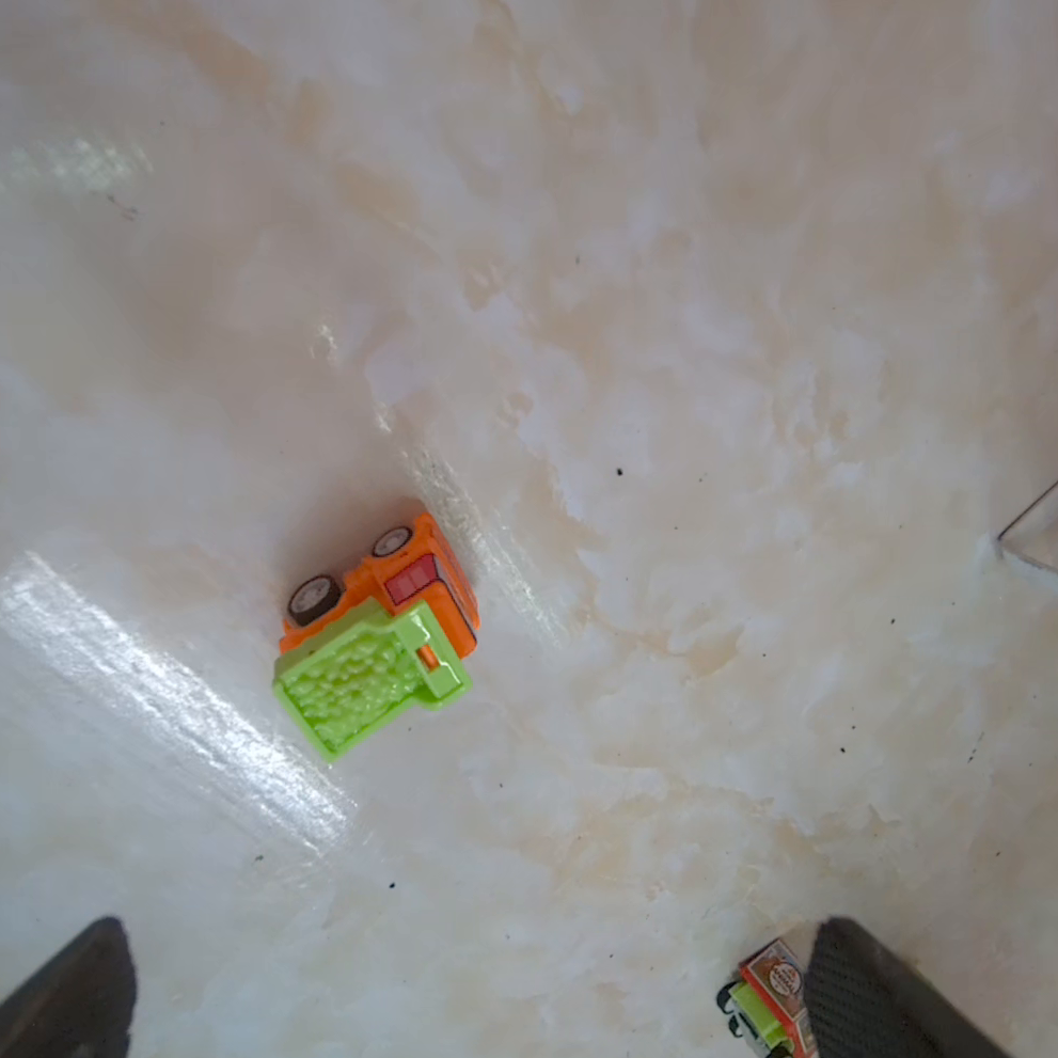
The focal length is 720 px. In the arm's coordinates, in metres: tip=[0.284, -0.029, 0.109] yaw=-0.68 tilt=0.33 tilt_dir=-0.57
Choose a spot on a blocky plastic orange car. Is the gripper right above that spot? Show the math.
Blocky plastic orange car: at (408, 570)
Where the gripper would land: (360, 652)
Offset right in the image: about 0.014 m
Offset up in the image: about 0.011 m
Image right, in the arm's axes = (cos(yaw), sin(yaw)) = (cos(-0.68), sin(-0.68)) = (0.778, -0.629)
Image up, in the arm's axes = (-sin(yaw), cos(yaw)) = (0.629, 0.778)
Move = offset right * image right + offset up * image up = 0.014 * (0.778, -0.629) + 0.011 * (0.629, 0.778) = (0.018, 0.000) m
Target = tip + move = (0.284, -0.029) + (0.018, 0.000) = (0.302, -0.029) m
Distance to move = sqrt(0.018^2 + 0.000^2) = 0.018 m
Lined up (within 0.02 m)? 0.018 < 0.02, so yes
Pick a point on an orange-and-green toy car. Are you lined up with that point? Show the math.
Orange-and-green toy car: at (763, 1011)
Where the gripper would land: (360, 652)
Offset right in the image: about 0.157 m
Offset up in the image: about -0.200 m
Image right, in the arm's axes = (cos(yaw), sin(yaw)) = (cos(-0.68), sin(-0.68)) = (0.778, -0.629)
Image up, in the arm's axes = (-sin(yaw), cos(yaw)) = (0.629, 0.778)
Move = offset right * image right + offset up * image up = 0.157 * (0.778, -0.629) + (-0.200) * (0.629, 0.778) = (-0.004, -0.254) m
Target = tip + move = (0.284, -0.029) + (-0.004, -0.254) = (0.280, -0.283) m
Distance to move = sqrt((-0.004)^2 + (-0.254)^2) = 0.254 m
Lined up (within 0.02 m)? 0.254 >= 0.02, so no
